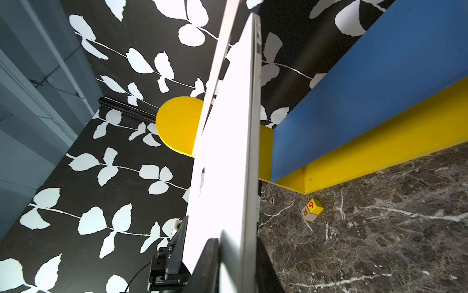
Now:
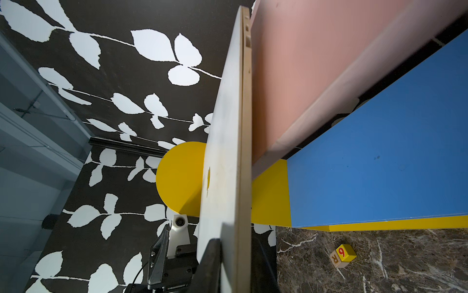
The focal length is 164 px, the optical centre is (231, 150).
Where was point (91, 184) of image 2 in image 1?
[94, 137]
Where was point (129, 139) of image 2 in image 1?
[135, 103]
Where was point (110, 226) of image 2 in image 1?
[106, 176]
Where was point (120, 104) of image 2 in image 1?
[133, 62]
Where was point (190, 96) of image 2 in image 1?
[195, 58]
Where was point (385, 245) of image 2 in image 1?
[346, 193]
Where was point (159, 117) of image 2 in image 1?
[165, 79]
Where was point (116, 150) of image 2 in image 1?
[122, 112]
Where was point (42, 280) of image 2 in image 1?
[38, 210]
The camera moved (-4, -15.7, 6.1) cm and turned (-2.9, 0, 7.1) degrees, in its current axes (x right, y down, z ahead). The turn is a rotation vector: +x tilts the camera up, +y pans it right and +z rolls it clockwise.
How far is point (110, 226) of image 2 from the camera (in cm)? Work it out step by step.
In image 1: (106, 176)
Lens distortion: small, but non-square pixels can throw off triangulation
Estimated depth ~ 67.8 cm
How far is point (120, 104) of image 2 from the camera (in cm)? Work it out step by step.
In image 1: (133, 62)
Lens distortion: small, but non-square pixels can throw off triangulation
Estimated depth ~ 55.5 cm
